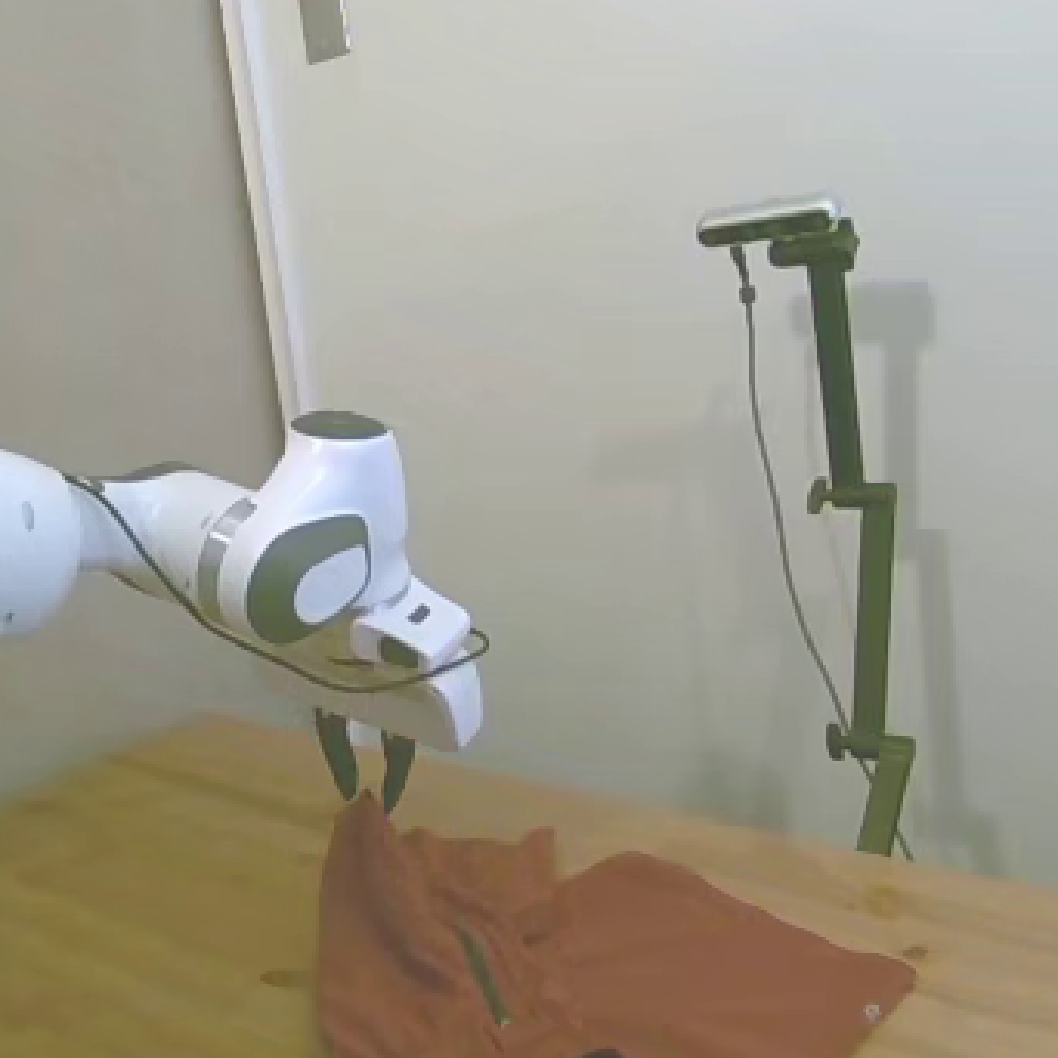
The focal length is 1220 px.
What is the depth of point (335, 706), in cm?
98.7
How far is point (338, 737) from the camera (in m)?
1.00
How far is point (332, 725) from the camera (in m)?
1.00
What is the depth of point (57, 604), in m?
0.64
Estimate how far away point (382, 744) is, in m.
0.98
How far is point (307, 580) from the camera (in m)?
0.79
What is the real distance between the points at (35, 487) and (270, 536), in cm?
19.8
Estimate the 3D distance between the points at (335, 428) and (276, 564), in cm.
11.2
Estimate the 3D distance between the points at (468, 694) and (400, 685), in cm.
5.4
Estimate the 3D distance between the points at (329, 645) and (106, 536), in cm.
18.9
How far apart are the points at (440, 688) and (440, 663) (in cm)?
1.8
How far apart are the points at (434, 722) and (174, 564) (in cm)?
23.6
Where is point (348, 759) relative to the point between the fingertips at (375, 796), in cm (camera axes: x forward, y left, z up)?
-2.0, 2.3, 3.4
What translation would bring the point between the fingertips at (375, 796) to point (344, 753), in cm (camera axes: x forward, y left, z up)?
-2.2, 2.5, 4.0
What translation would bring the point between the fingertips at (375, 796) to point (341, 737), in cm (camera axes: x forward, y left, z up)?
-2.9, 2.8, 5.4
